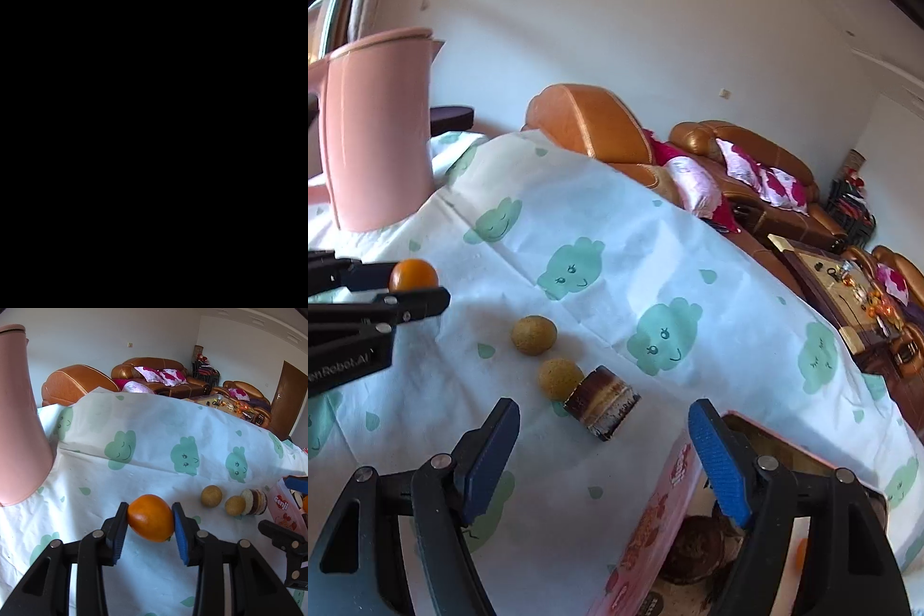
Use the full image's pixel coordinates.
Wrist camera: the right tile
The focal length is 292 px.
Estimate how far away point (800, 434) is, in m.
0.172
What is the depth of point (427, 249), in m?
0.219
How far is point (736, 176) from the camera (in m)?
1.769
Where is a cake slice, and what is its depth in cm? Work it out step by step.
Position in the image: (601, 402)
Edge pixels: (583, 425), (621, 378)
Size in pixels = √((621 - 583)² + (425 - 378)²) = 60 px
Real size ≈ 3.2 cm
Distance = focal length · real size / size in pixels = 292 · 3.2 / 60 = 15.6 cm
